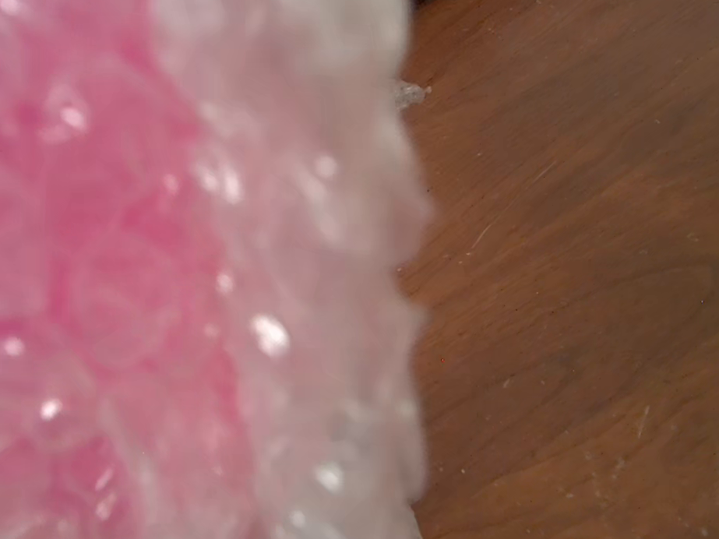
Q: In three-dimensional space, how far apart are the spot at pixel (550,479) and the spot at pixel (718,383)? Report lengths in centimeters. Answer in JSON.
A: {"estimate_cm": 5.1}
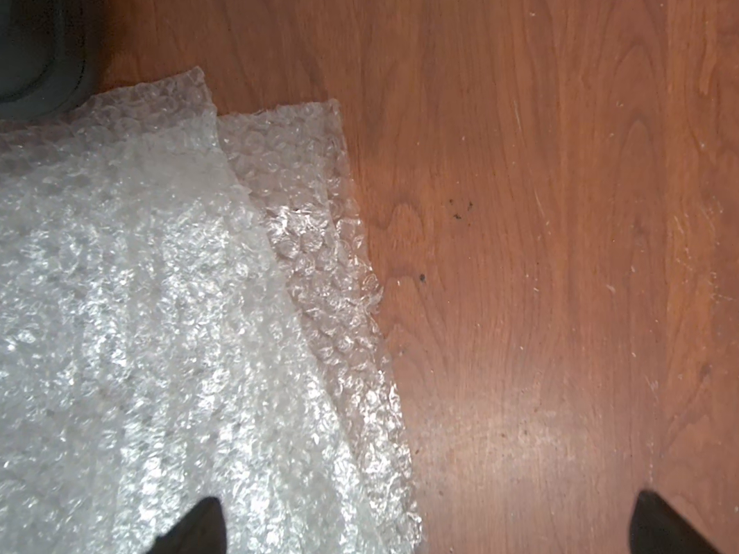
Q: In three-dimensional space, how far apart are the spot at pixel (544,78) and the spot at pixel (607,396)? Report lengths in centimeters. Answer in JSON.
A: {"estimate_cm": 16.4}
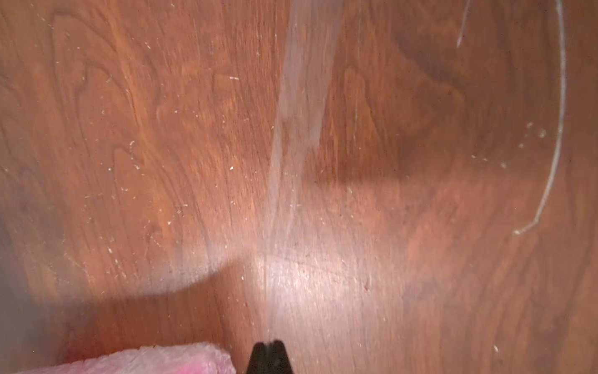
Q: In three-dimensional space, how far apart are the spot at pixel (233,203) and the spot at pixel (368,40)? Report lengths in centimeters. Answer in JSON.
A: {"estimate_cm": 9.6}
